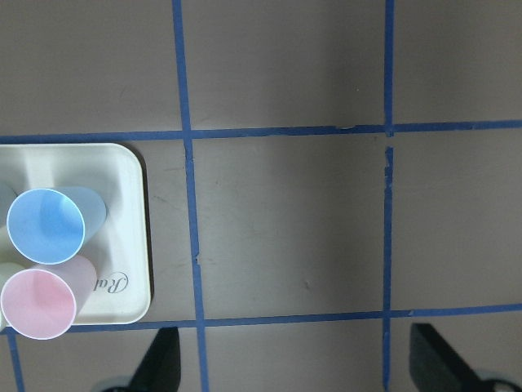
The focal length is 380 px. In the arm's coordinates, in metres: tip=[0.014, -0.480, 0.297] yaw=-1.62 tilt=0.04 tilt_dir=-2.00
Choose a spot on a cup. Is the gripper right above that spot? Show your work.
Cup: at (51, 220)
Where the gripper would land: (266, 212)
Offset right in the image ~ -0.248 m
Offset up in the image ~ 0.001 m
Image right, in the arm's axes = (cos(yaw), sin(yaw)) = (cos(-1.62), sin(-1.62)) = (-0.049, -0.999)
Image up, in the arm's axes = (-sin(yaw), cos(yaw)) = (0.999, -0.049)
Move = offset right * image right + offset up * image up = -0.248 * (-0.049, -0.999) + 0.001 * (0.999, -0.049) = (0.013, 0.248) m
Goal = tip + move = (0.014, -0.480) + (0.013, 0.248) = (0.027, -0.232) m
Distance to move = sqrt(0.013**2 + 0.248**2) = 0.248 m
Lined up (within 0.02 m)? 0.248 >= 0.02, so no
